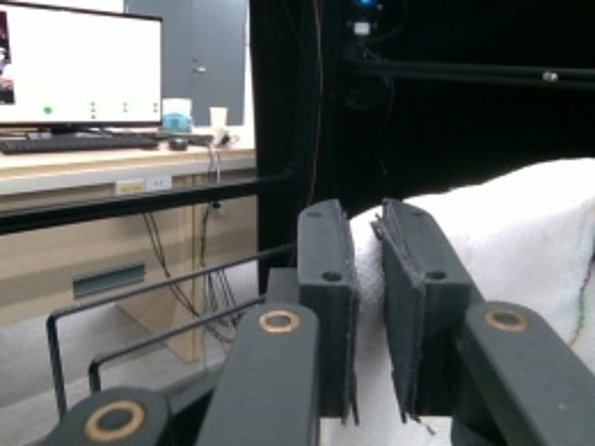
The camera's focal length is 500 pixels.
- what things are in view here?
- gripper jaws, white towel, desk, monitor, keyboard, mouse, cup, cables, black curtain, metal bars
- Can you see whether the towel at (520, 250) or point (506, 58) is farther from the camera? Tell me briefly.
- Farther: point (506, 58)
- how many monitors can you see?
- there's one monitor.
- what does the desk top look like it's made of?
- it looks like light-coloured wood or a wood laminate.
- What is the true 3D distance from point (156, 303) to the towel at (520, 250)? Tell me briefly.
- Around 177.4 cm, point to point.
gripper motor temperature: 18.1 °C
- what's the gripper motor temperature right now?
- 18.1 °C
